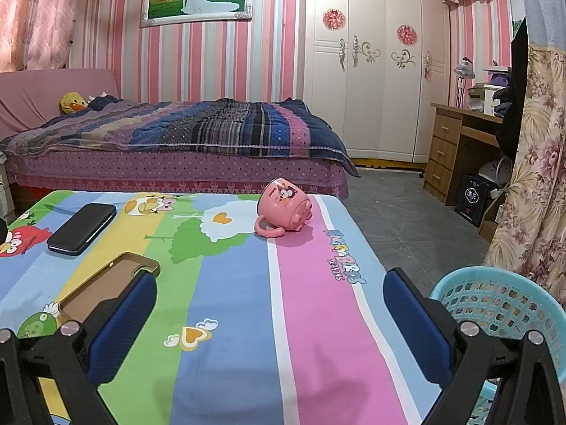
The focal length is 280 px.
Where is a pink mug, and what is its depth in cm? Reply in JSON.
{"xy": [285, 207], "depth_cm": 44.3}
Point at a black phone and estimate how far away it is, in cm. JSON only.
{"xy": [73, 237], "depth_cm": 37.8}
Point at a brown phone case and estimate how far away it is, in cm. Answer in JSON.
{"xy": [115, 276], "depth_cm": 32.6}
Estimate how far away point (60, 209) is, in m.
0.483
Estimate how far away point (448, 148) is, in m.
1.790
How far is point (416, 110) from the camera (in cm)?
244.8
